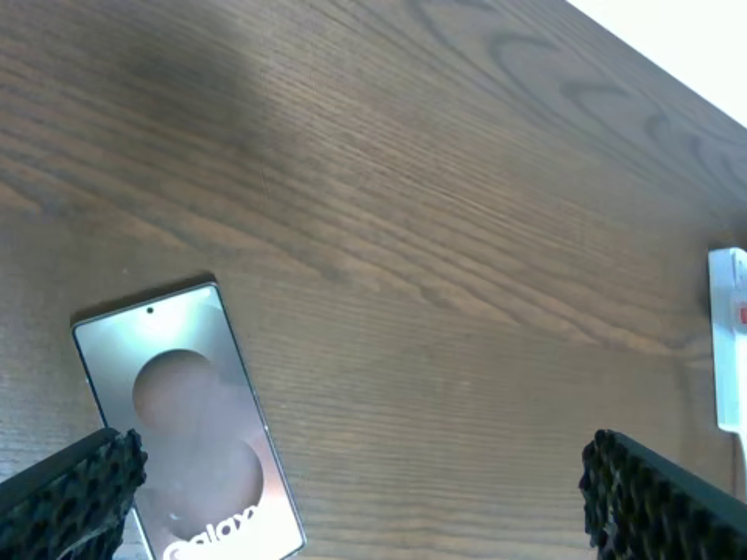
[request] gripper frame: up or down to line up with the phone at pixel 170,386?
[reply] Down.
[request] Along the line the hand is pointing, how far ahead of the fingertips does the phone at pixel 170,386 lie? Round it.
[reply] 15 centimeters.
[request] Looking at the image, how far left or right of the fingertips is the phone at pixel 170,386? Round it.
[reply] 10 centimeters left.
